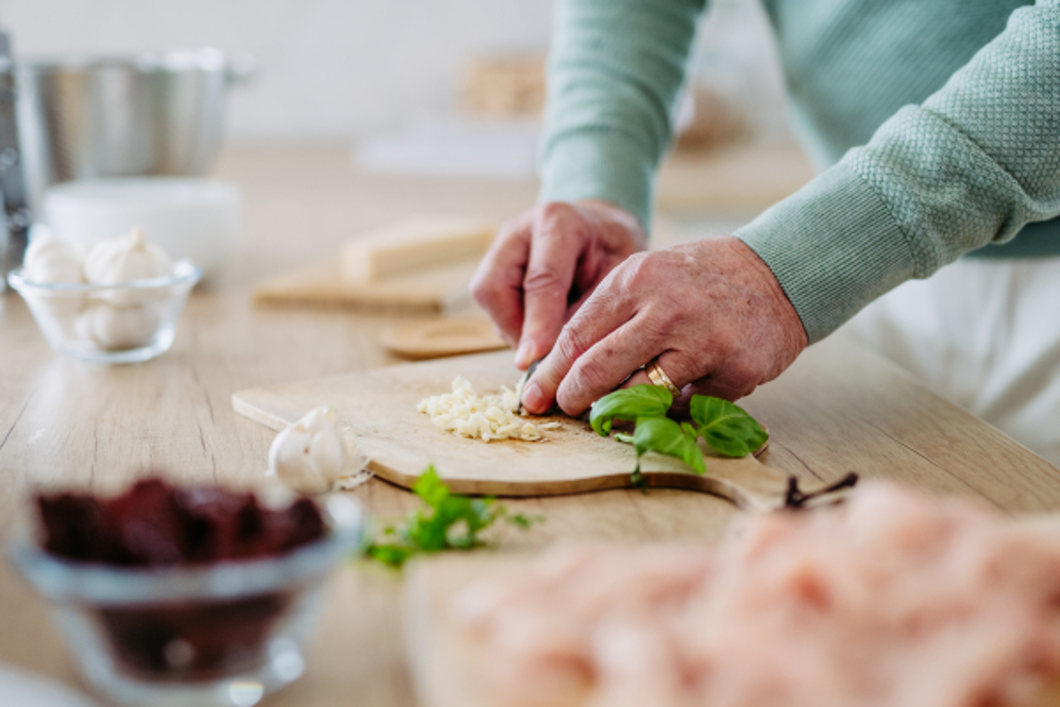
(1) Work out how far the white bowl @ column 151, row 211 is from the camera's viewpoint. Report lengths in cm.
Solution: 122.3
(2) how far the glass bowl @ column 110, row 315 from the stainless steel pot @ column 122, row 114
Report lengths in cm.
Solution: 38.8
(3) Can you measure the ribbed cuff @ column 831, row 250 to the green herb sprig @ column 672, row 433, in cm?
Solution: 16.0
